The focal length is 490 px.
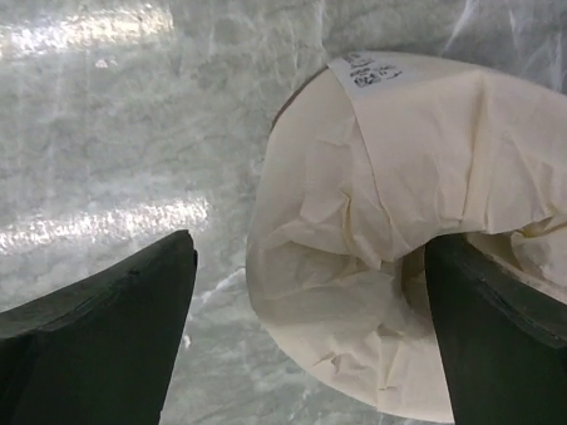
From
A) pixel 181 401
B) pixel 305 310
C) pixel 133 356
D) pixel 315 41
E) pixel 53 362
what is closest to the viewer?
pixel 53 362

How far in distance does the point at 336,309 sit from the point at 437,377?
41 mm

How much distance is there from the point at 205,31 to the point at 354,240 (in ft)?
0.46

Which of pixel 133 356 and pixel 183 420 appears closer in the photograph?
pixel 133 356

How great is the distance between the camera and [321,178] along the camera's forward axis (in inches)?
4.67

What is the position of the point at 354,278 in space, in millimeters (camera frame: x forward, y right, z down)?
(127, 18, 17)

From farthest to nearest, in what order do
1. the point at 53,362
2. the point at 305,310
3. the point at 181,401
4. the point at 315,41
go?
the point at 181,401 > the point at 315,41 > the point at 305,310 > the point at 53,362

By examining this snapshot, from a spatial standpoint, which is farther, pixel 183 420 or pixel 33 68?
pixel 183 420

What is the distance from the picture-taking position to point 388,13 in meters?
0.21

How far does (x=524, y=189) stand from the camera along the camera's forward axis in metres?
0.11

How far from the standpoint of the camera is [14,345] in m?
0.07

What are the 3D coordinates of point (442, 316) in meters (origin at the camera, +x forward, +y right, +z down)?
(0.126, 0.041, 0.027)

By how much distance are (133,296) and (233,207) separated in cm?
14.3

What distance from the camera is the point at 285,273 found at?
12.7cm

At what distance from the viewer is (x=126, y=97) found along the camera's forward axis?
0.759 ft

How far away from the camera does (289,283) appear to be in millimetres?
128

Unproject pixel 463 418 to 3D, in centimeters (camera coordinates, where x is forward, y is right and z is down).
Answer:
(10.9, 4.0, 4.6)

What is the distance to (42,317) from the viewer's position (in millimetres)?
87

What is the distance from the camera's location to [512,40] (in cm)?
21.1

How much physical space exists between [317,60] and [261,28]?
2.9cm

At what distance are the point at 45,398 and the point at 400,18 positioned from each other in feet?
0.64

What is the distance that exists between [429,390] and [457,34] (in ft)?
0.50

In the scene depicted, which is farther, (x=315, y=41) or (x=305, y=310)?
(x=315, y=41)
